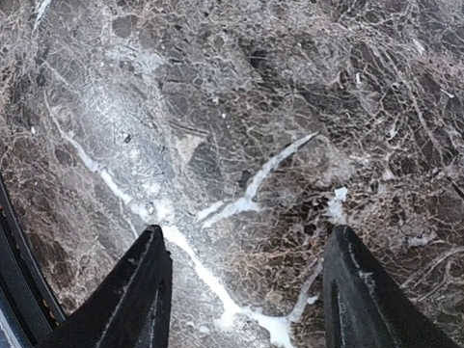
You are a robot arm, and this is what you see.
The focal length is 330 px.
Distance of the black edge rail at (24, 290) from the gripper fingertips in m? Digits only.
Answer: 0.185
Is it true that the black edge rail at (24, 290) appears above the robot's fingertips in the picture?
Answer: no
